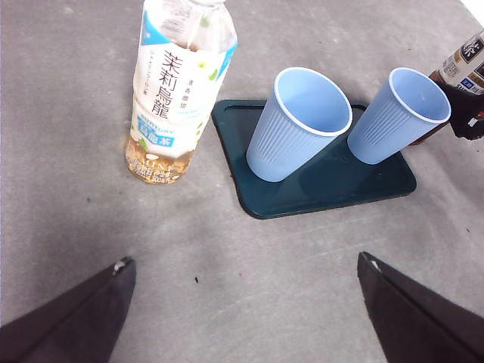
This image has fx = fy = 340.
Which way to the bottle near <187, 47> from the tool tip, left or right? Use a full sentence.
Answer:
To bring the tool in line with the bottle near <187, 47>, nudge it left.
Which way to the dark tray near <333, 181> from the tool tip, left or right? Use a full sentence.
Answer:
To bring the tool in line with the dark tray, nudge it right.
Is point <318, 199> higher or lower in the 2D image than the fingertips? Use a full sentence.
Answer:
In the 2D image, point <318, 199> appears higher than the fingertips.
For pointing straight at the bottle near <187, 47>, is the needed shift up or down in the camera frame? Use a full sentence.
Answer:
In the gripper's camera frame, the direction toward the bottle near <187, 47> is up.
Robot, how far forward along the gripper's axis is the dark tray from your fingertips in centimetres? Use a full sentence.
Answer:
Only counting the approach direction, the dark tray is forward of the fingertip plane by 30.1 cm.
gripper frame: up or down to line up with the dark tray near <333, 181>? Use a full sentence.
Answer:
In the end effector's frame, pointing straight at the dark tray near <333, 181> requires the gripper to move down.
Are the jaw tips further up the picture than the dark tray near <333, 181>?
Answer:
No.
